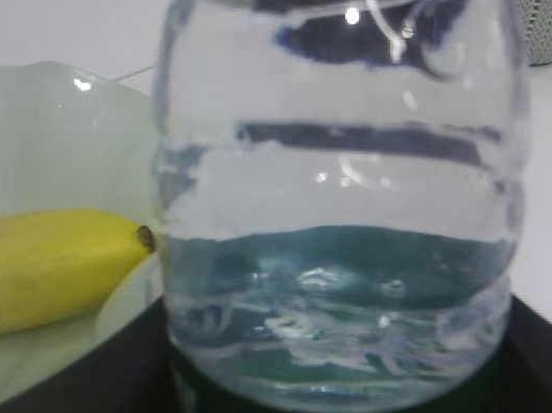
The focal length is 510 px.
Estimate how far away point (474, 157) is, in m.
0.278
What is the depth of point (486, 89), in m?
0.338
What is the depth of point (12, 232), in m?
0.164
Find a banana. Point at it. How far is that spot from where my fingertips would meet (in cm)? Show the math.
Where the fingertips would meet: at (336, 293), depth ≈ 12.0 cm
Banana: at (58, 261), depth ≈ 15.8 cm
Ahead = object depth − fingertip depth = 15.8 − 12.0 = 3.8 cm
Right of the fingertips ≈ -8.4 cm
Down from the fingertips ≈ 0.0 cm
Straight-line distance = √(ahead² + right² + down²) = √(3.8² + (-8.4)² + 0.0²) = 9.2 cm
